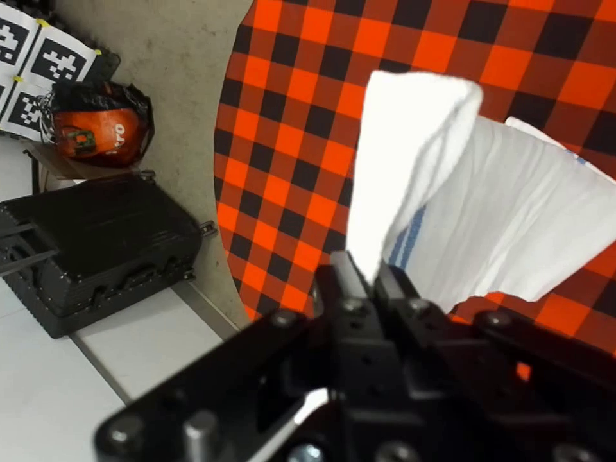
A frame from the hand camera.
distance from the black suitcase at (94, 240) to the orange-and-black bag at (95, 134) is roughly 0.46 m
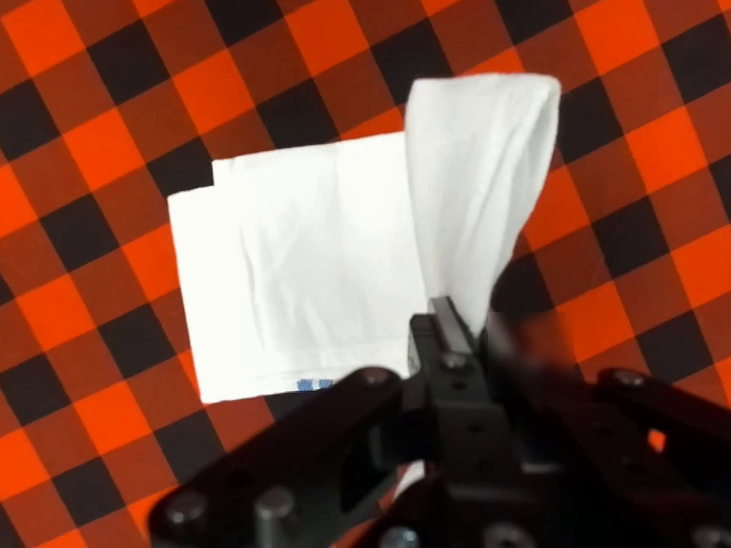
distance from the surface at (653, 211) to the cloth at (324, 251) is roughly 0.21 m
